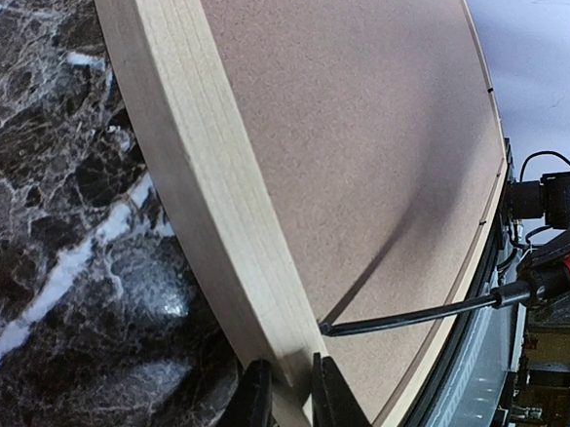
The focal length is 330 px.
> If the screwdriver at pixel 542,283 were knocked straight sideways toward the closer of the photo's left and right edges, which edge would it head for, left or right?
right
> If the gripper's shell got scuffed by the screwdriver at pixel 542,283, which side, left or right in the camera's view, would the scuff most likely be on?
right
